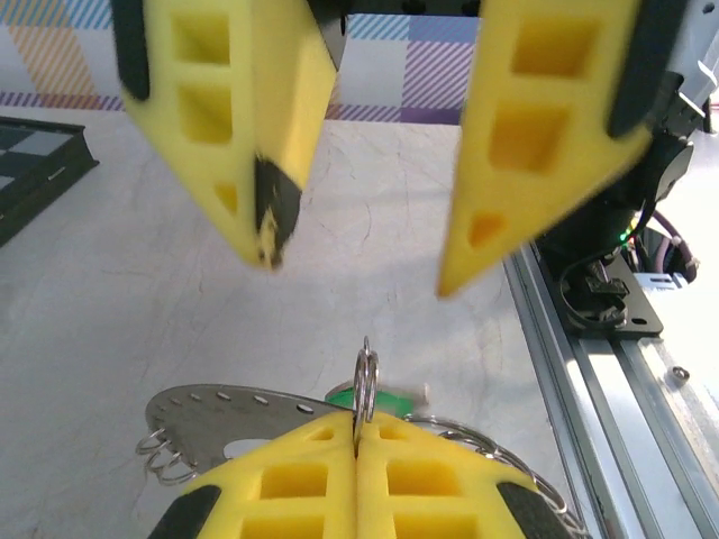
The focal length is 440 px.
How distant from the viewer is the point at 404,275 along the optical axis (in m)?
0.361

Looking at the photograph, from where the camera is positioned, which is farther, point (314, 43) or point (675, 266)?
point (675, 266)

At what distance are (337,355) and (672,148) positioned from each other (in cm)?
25.1

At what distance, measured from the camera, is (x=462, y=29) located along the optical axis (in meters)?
0.561

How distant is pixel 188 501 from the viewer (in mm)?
60

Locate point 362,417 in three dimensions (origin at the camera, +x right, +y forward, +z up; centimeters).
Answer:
(0.2, 8.5, -2.8)

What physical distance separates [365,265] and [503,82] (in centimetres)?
30.8

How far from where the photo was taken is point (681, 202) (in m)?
0.452

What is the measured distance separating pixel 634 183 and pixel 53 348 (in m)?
0.410

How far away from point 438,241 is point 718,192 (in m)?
0.330

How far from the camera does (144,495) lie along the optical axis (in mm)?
233

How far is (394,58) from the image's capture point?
1.930 feet

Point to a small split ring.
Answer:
[365,385]

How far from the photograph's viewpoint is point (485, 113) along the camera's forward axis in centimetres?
6.4

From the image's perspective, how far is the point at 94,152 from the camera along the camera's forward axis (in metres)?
0.490

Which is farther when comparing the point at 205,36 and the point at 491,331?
the point at 491,331

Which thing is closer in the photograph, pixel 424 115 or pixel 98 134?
pixel 98 134

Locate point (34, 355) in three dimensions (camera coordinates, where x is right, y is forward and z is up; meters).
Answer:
(-0.215, 0.295, -0.057)
